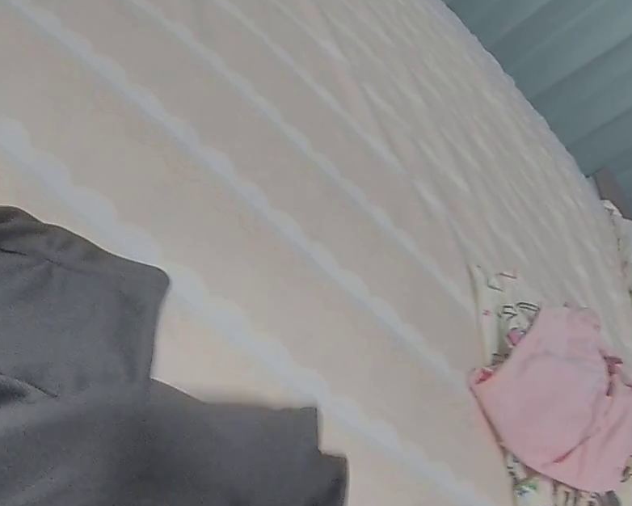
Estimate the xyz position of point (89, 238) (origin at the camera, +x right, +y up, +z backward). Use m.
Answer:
(-0.103, 0.009, -0.177)

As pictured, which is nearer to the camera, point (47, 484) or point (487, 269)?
point (47, 484)

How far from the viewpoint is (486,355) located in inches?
13.19

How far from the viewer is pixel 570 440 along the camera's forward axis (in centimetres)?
28.4

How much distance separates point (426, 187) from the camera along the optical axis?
0.394 metres

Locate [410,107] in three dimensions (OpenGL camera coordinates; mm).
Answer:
(106, 163, -461)

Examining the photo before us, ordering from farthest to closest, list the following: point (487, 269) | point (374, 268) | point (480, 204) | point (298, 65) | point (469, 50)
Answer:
1. point (469, 50)
2. point (480, 204)
3. point (487, 269)
4. point (298, 65)
5. point (374, 268)

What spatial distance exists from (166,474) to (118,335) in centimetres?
6.8

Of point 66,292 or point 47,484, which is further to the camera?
point 66,292

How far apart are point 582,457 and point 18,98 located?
0.444 m

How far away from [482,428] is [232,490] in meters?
0.239

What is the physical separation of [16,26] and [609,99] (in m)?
1.565

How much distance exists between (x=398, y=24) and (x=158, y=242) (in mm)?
554

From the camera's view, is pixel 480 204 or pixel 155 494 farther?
pixel 480 204

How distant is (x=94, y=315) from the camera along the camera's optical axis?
15.5cm

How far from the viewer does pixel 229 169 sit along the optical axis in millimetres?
249

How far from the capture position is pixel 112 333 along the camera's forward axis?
15.6 cm

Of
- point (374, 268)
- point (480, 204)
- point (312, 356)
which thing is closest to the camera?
point (312, 356)

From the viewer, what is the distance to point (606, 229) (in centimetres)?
97.1

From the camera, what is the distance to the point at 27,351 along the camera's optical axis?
13.0 centimetres

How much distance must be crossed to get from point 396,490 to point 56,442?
0.193 metres

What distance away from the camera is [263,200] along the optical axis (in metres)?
0.254

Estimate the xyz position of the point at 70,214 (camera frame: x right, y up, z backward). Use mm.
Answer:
(-112, 20, -176)
